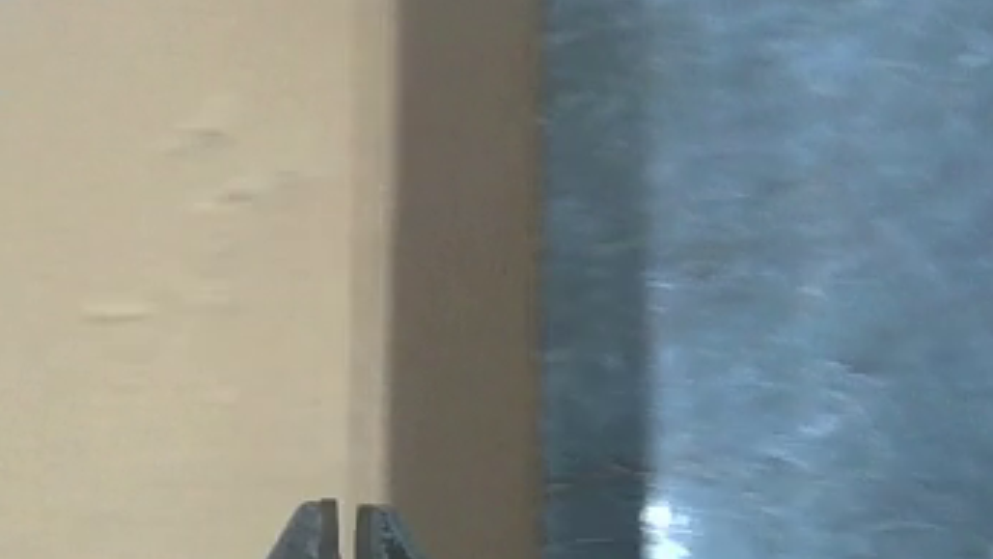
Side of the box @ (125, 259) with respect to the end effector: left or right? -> left
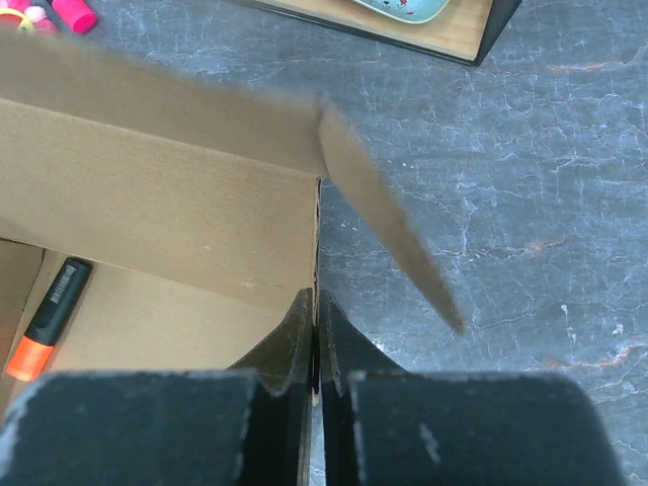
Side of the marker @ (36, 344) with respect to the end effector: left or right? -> left
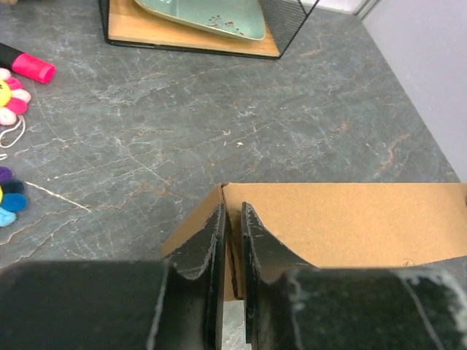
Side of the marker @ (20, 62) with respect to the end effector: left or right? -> left
